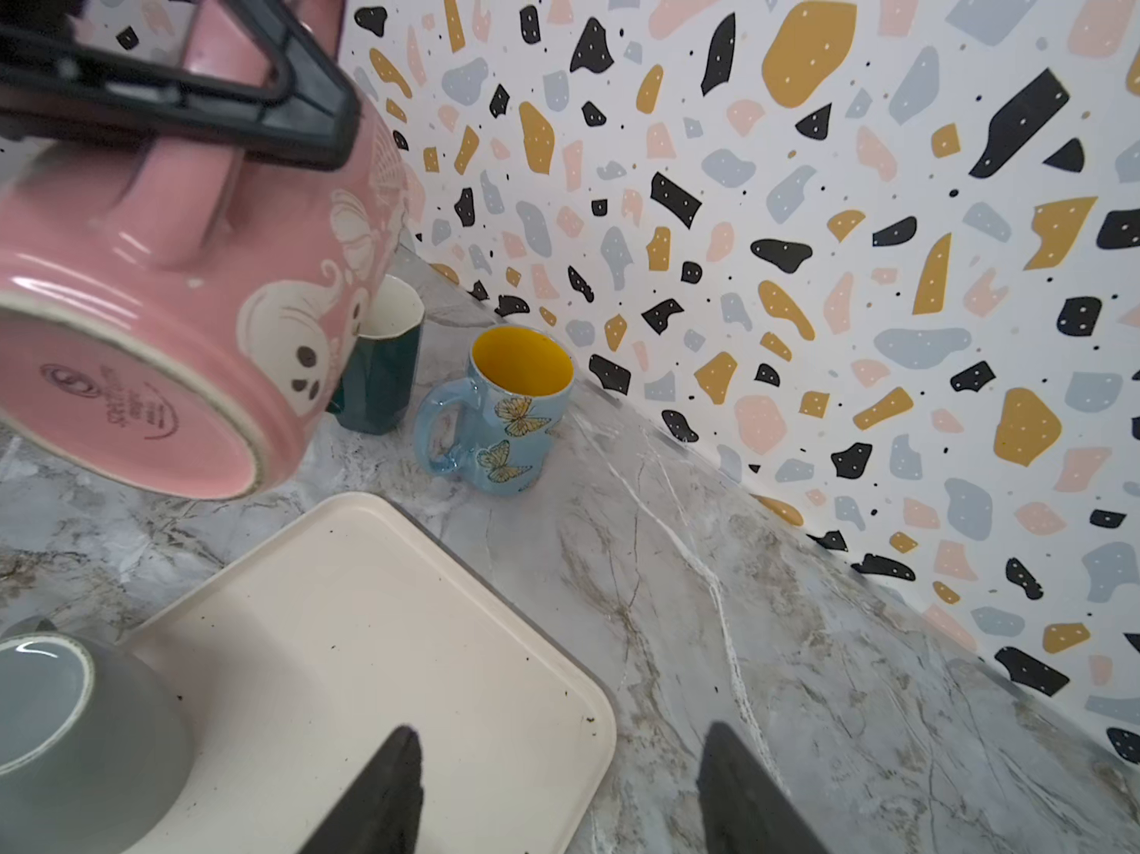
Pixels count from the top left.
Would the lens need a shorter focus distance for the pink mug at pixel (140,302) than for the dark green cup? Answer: Yes
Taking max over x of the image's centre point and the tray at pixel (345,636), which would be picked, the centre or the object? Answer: The centre
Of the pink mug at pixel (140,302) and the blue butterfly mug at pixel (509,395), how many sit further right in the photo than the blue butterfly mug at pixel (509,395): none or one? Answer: None
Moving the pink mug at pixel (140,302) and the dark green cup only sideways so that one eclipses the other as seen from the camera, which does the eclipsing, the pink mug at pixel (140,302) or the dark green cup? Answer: The pink mug
